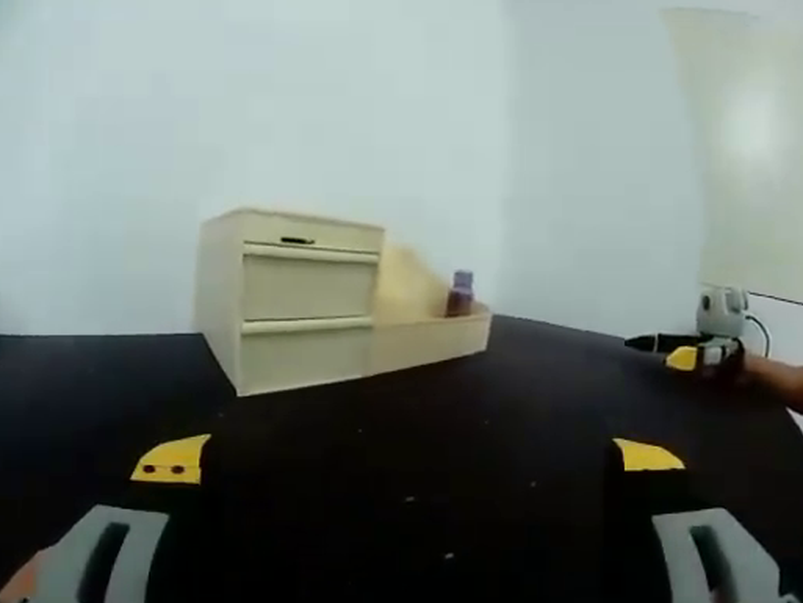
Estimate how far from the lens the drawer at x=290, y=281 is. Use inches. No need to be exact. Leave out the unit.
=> 10
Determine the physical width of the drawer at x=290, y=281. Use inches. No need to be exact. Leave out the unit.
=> 2
